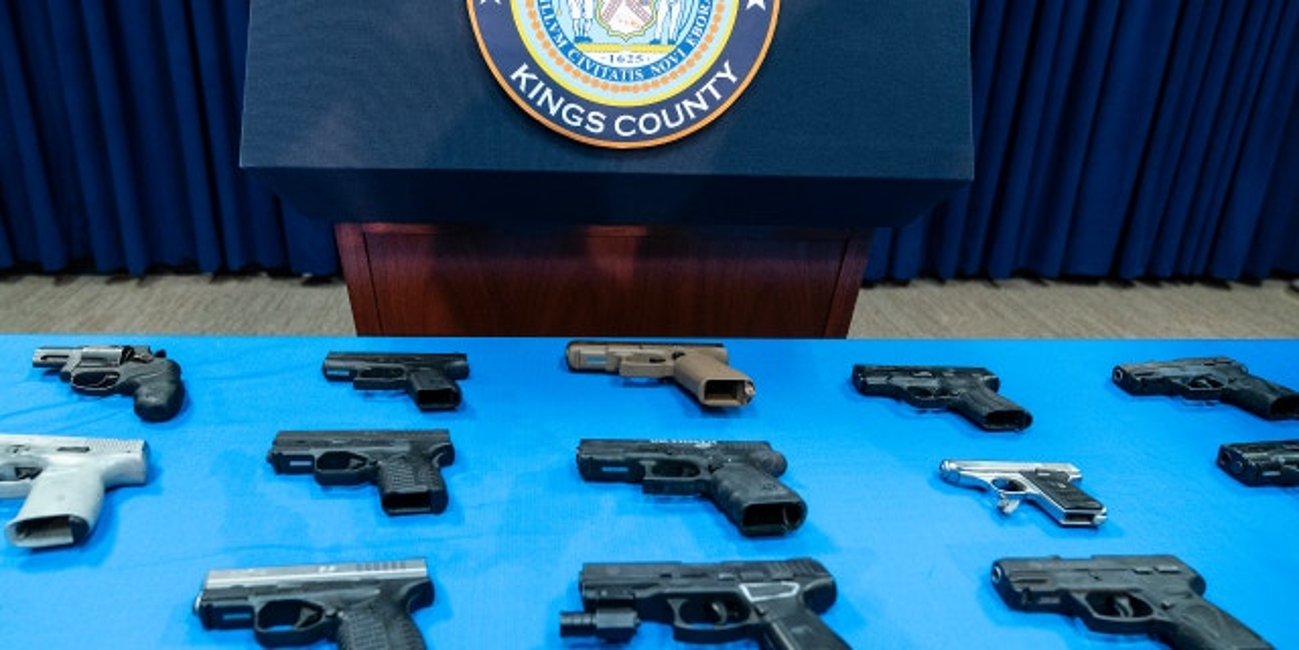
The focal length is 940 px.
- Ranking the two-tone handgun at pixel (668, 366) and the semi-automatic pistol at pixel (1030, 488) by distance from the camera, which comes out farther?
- the two-tone handgun
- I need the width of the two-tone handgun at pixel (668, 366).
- approximately 3.1 cm
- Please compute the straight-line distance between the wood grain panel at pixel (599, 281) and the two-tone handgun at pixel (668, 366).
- approximately 17.1 cm
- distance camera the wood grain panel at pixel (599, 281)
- approximately 95.4 cm
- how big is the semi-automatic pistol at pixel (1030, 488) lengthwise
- approximately 12.7 cm
